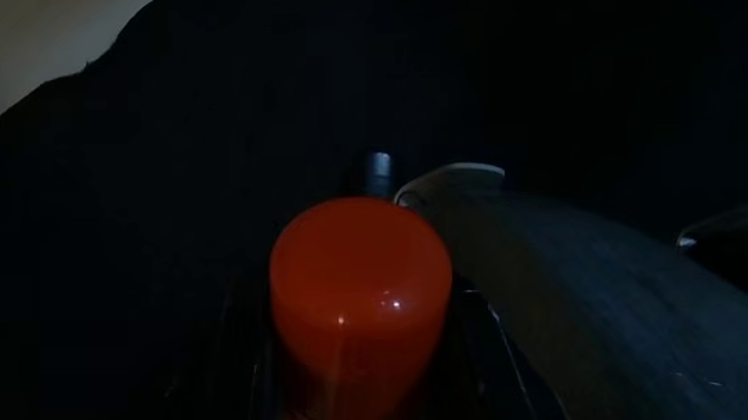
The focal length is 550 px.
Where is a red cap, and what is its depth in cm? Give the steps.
Position in the image: (362, 272)
Opposite edges: (274, 314), (444, 314)
Apparent span = 444 - 274 = 170 px
True span ≈ 2.3 cm
Depth = focal length · true span / apparent span = 550 · 2.3 / 170 = 7.4 cm
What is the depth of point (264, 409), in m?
0.070
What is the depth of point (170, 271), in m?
0.543
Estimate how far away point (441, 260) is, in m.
0.078
